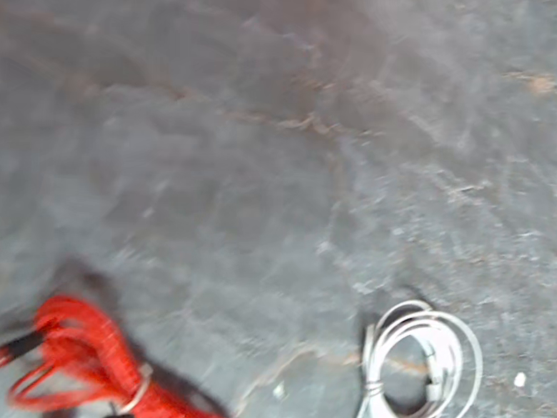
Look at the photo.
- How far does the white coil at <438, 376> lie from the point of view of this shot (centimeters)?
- 23.5 centimeters
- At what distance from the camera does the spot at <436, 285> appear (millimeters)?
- 240 millimeters
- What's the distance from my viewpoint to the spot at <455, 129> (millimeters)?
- 241 millimeters
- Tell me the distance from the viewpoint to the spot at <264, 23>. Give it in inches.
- 8.1 inches
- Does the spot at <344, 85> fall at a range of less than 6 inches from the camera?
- no
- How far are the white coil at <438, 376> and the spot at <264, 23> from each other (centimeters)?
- 17.6 centimeters
